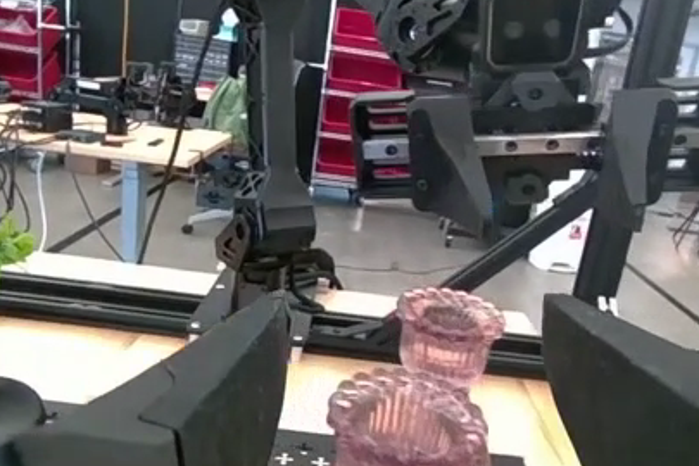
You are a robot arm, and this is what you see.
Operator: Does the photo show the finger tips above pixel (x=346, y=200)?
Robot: No.
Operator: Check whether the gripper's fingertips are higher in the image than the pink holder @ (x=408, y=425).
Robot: Yes.
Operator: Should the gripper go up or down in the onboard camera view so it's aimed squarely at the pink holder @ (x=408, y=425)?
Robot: In the wrist camera frame, the gripper points at the pink holder @ (x=408, y=425) by going down.
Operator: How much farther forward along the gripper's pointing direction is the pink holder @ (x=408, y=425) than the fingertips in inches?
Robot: Along where the gripper points, the separation between its tips and the pink holder @ (x=408, y=425) is 0.4 in.
